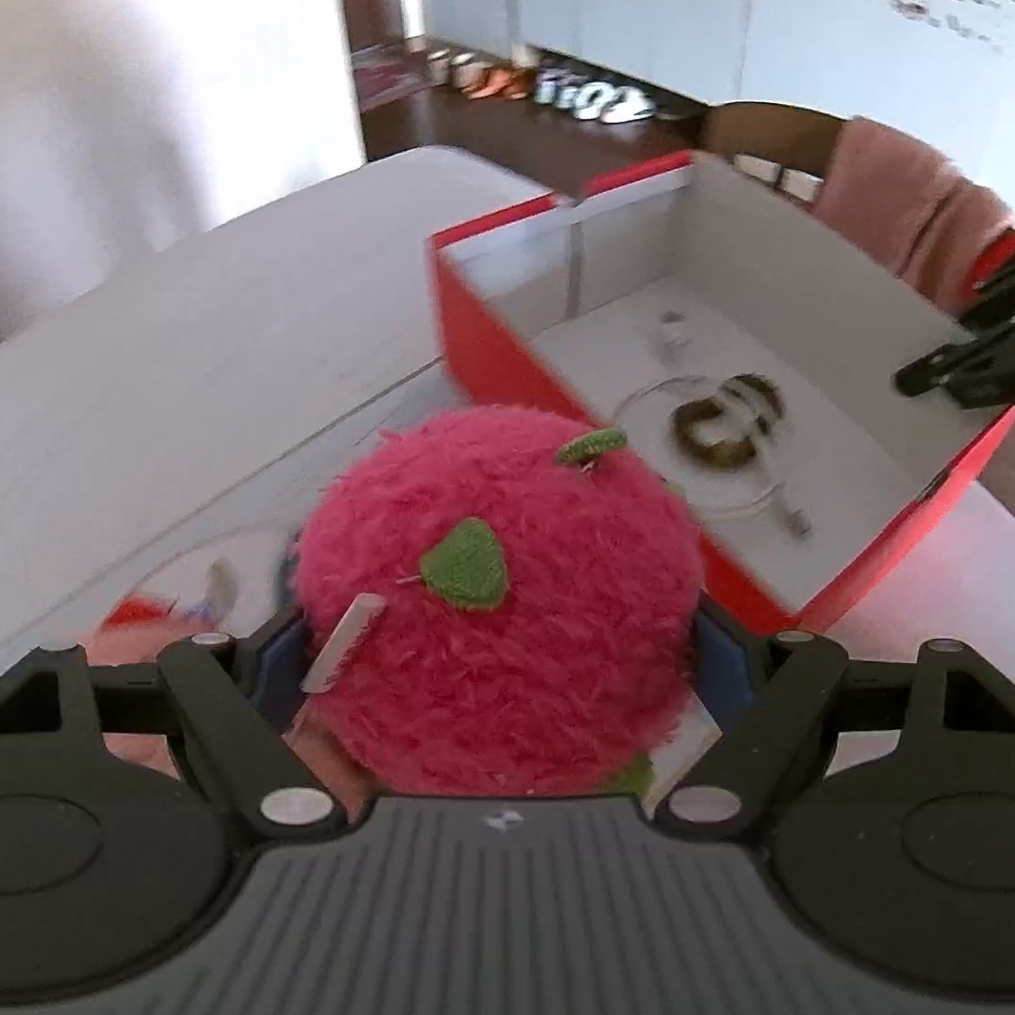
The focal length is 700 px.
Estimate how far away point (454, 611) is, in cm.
11.2
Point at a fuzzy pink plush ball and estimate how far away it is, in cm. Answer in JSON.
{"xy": [500, 605], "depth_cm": 11.2}
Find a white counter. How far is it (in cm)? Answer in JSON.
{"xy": [137, 392], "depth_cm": 46.1}
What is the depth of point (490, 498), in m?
0.120
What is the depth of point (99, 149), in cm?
100.5
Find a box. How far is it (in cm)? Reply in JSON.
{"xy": [509, 335], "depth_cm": 32.4}
